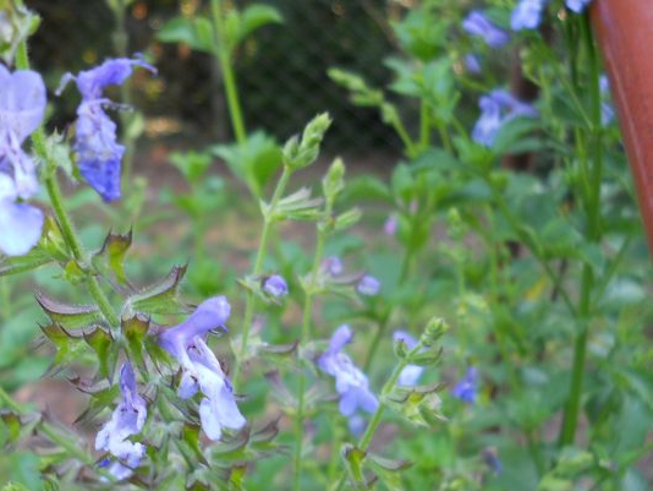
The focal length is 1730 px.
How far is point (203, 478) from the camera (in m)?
0.551
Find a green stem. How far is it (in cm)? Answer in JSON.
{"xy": [592, 235], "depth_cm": 68.8}
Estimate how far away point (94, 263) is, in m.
0.524
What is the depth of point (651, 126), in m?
0.537
